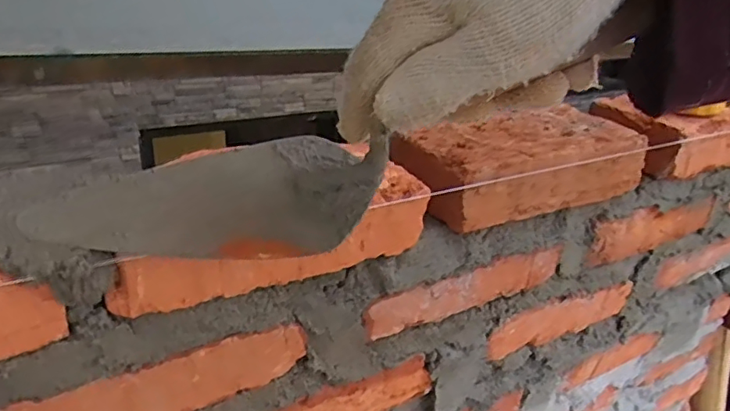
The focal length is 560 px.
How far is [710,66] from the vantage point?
0.218 metres

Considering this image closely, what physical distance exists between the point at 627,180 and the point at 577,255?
0.251ft

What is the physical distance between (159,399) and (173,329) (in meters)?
0.046

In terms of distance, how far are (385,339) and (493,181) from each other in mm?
137

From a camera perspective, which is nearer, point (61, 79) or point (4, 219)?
point (4, 219)

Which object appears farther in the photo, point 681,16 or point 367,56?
point 367,56

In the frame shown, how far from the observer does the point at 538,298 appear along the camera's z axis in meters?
0.485

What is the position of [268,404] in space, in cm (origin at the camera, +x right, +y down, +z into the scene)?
(-6.3, 13.1, 36.7)

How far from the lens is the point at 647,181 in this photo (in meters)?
0.499

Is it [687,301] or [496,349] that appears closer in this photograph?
[496,349]

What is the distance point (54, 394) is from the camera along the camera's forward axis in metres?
0.280

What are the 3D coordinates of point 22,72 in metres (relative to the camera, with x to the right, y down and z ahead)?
(-0.433, -0.169, 0.706)

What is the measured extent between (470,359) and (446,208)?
0.492 feet

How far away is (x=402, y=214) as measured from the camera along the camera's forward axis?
353 millimetres

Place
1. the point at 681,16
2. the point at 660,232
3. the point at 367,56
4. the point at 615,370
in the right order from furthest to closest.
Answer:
the point at 615,370, the point at 660,232, the point at 367,56, the point at 681,16

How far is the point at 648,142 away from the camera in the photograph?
461 millimetres

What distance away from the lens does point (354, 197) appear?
280 mm

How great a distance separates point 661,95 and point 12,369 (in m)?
0.318

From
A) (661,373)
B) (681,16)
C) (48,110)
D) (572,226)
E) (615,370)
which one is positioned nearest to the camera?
(681,16)

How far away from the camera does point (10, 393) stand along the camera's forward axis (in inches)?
10.62

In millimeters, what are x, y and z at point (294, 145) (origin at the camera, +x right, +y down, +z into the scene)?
(-40, -34, 319)

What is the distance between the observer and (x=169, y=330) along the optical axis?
30.3 cm

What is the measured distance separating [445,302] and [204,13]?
1.428 metres
